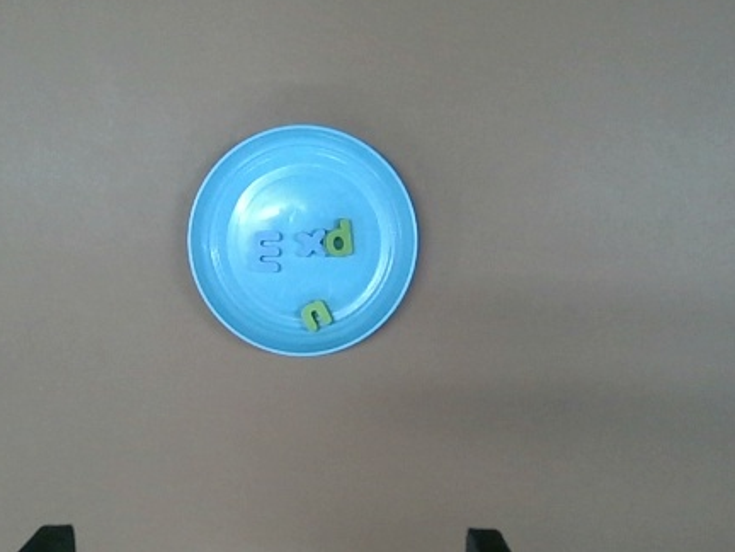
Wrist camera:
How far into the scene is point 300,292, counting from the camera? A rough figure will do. ~59cm.
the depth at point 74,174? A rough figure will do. ~58cm.
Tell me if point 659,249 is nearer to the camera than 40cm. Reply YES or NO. NO.
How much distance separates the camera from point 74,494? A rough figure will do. ~60cm.
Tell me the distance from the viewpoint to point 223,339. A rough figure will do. ~60cm.
